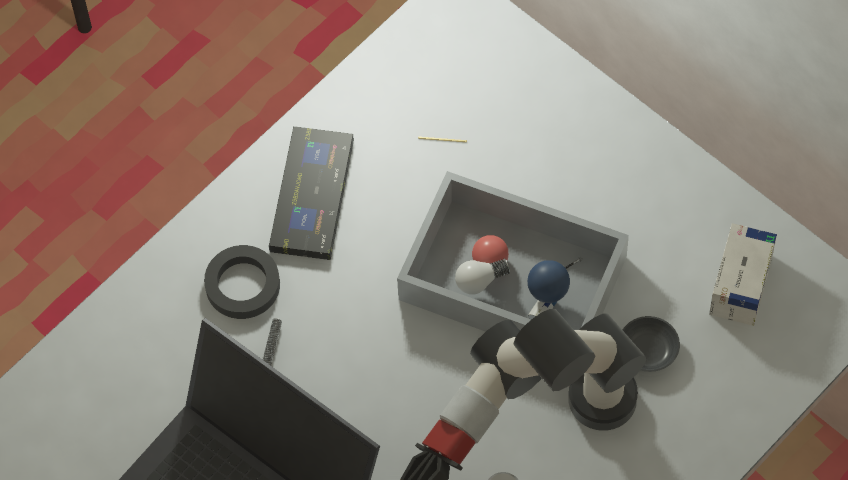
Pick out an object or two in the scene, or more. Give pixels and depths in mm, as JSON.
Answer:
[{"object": "ball", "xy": [548, 281], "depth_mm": 4101}, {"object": "bowl", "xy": [654, 341], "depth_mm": 4147}]

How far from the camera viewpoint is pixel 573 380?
3814 mm

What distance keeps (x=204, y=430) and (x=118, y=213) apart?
47.74 inches

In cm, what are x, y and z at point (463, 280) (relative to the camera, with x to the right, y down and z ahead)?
(6.0, 6.2, 413.0)

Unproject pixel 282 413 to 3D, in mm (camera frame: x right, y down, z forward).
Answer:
(-206, 253, 3960)

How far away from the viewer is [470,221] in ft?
13.941

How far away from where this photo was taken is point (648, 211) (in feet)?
13.955

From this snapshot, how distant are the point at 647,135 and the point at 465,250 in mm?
354

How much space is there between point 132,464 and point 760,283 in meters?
0.984

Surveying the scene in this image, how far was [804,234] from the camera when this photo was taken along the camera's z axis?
4.229 metres

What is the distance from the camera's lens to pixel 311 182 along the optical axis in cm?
426.5

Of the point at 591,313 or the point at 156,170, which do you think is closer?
the point at 591,313

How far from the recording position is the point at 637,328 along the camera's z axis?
4150 mm

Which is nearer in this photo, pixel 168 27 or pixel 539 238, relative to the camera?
pixel 539 238

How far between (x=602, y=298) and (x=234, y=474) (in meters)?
0.614

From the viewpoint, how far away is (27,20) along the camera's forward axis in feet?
17.806

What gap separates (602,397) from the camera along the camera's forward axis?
402.7cm
